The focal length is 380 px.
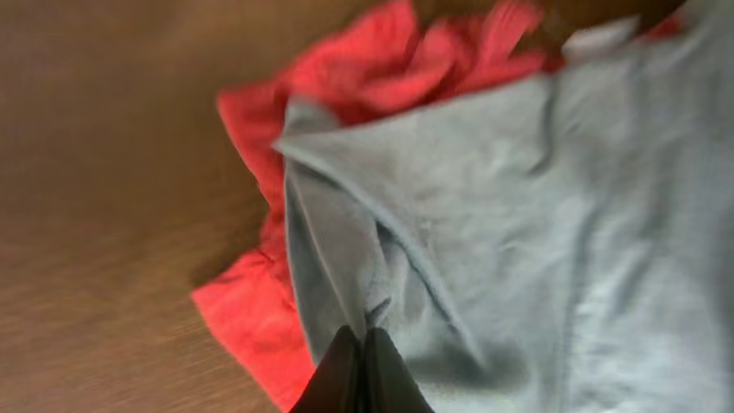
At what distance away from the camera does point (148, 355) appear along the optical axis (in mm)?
176

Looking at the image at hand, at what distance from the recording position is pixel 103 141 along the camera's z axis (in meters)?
0.19

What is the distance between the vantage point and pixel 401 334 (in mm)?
163

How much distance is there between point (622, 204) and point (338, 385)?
17.2cm

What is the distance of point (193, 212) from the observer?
187 millimetres

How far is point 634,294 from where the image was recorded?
17.4 centimetres

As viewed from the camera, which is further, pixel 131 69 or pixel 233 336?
pixel 131 69

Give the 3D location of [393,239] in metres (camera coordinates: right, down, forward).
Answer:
(0.011, 0.014, 0.168)

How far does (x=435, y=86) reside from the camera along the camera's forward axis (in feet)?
0.58

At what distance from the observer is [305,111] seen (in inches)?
7.07

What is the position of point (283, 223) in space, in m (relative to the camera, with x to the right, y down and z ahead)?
(-0.037, 0.007, 0.170)

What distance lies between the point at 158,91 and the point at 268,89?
0.207 feet

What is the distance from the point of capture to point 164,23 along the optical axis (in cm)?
20.0

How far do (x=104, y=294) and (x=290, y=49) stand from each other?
0.15 metres

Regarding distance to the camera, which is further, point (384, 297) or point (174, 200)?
point (174, 200)

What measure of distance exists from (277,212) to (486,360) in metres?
0.11

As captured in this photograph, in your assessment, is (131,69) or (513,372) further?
(131,69)

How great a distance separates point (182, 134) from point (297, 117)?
0.06 metres

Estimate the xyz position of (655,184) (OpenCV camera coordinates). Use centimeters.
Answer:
(13.7, -1.1, 18.3)

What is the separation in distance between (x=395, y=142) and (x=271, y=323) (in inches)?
3.91

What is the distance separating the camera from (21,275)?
0.18 metres
